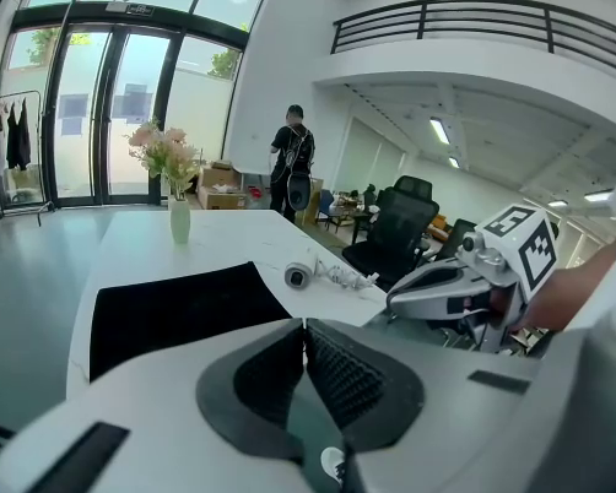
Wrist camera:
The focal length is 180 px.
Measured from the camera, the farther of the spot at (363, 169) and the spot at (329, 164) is the spot at (363, 169).
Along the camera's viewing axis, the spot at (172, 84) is 158 cm out.
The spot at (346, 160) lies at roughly 386 cm from the camera.
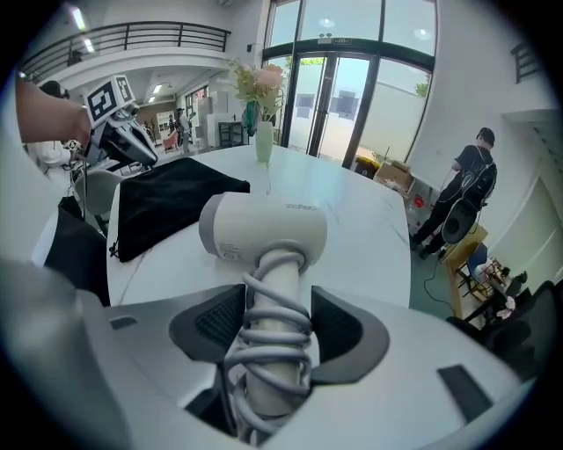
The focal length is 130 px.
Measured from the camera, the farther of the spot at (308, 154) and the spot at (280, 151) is the spot at (308, 154).
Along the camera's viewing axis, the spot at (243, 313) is 9 cm out.
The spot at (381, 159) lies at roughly 189 cm from the camera.
